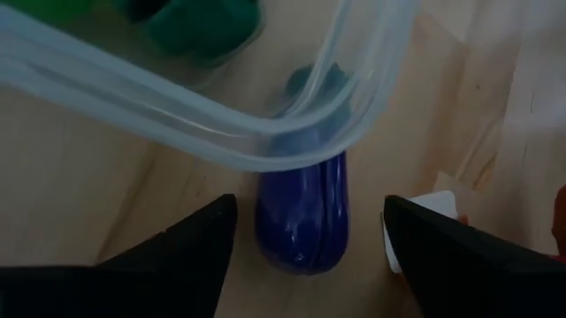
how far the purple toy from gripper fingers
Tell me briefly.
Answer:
0.7 inches away.
